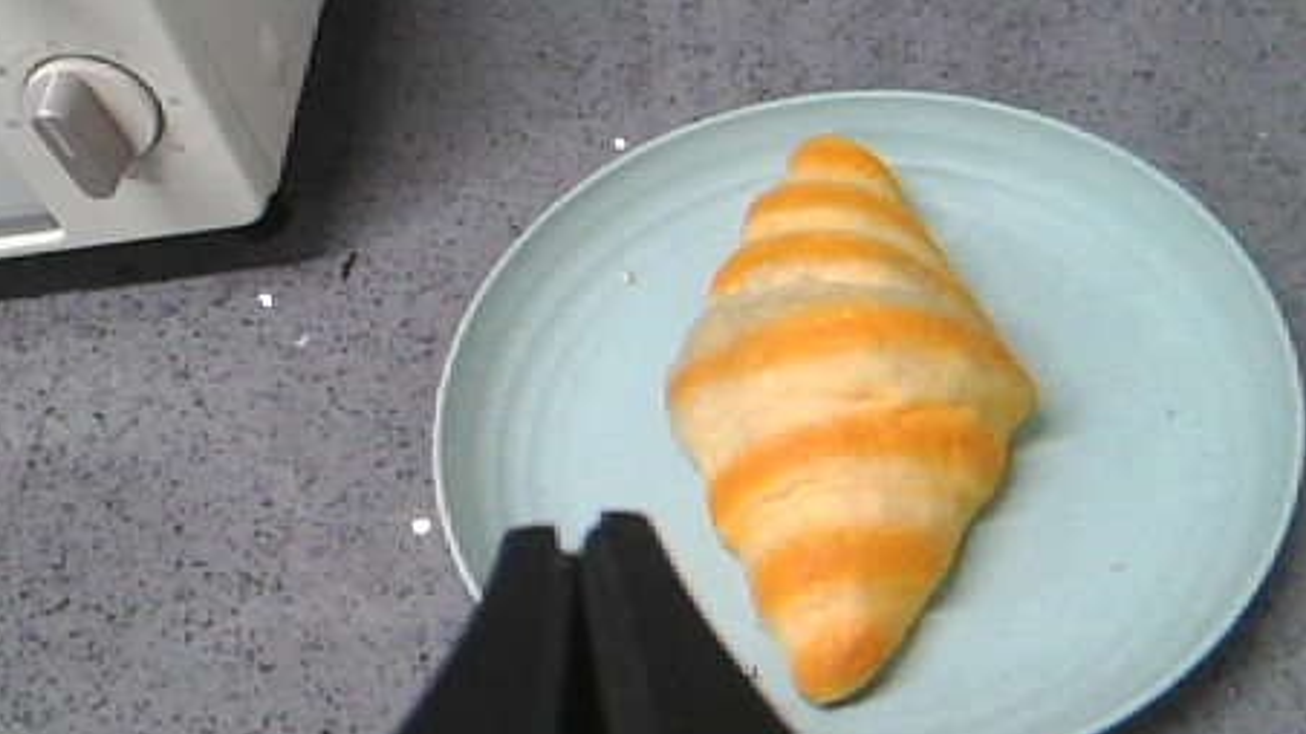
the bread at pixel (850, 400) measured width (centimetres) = 7.6
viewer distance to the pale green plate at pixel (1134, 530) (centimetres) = 31.8
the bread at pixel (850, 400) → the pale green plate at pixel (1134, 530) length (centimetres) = 7.2
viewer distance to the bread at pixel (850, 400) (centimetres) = 31.0
